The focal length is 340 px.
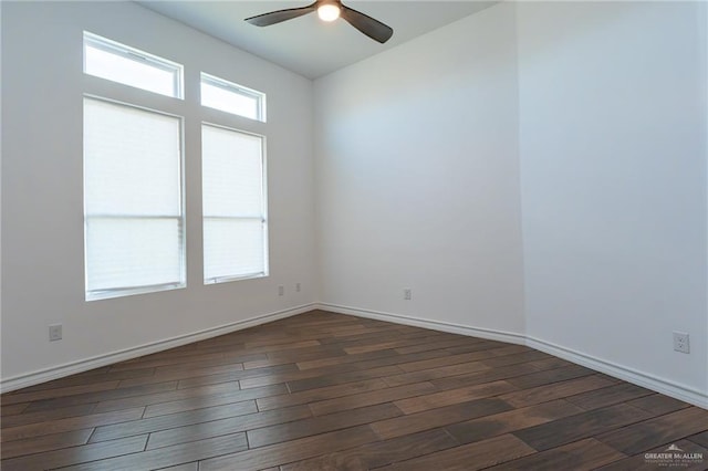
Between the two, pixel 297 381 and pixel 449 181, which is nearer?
pixel 297 381

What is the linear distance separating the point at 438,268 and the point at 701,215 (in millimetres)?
2097

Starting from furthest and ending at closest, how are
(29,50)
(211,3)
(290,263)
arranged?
(290,263)
(211,3)
(29,50)

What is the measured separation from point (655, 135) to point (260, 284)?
12.6 feet

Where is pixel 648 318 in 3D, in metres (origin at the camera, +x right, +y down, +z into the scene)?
(1.94, 0.55, 2.25)

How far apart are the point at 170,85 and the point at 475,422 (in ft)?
12.8

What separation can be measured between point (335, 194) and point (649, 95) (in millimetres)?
3263

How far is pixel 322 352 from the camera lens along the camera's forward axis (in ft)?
10.3

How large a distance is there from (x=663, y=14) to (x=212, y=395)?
3.77m

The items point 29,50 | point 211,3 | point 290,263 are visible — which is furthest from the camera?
point 290,263

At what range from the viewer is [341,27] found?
3559 millimetres

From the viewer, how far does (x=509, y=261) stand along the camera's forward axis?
3227 millimetres

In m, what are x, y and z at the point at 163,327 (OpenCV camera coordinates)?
(-1.81, 0.88, 3.25)

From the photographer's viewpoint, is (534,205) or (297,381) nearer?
(297,381)

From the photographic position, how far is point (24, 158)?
2.48m

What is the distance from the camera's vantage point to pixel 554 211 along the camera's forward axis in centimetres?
286

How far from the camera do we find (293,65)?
438cm

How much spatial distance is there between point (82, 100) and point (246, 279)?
7.32ft

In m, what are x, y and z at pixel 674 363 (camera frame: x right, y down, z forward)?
(1.99, 0.80, 2.13)

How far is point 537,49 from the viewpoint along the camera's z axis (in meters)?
2.97

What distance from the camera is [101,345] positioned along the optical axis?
284cm

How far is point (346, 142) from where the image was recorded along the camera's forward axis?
451 cm

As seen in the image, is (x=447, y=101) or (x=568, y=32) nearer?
(x=568, y=32)
